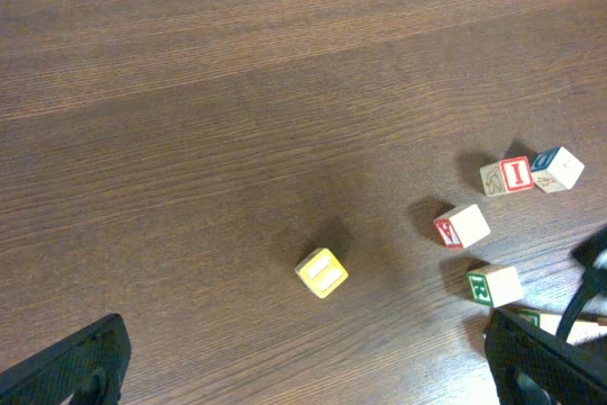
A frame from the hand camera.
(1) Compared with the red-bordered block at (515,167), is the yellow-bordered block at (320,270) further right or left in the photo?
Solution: left
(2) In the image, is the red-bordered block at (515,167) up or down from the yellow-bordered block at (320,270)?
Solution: up
